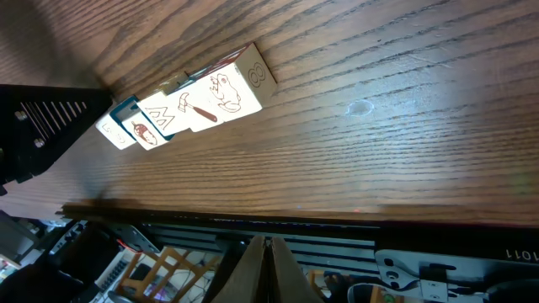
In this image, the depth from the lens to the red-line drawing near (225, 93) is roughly 154 mm.
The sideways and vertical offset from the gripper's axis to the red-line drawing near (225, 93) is 24 mm left and 36 mm up.
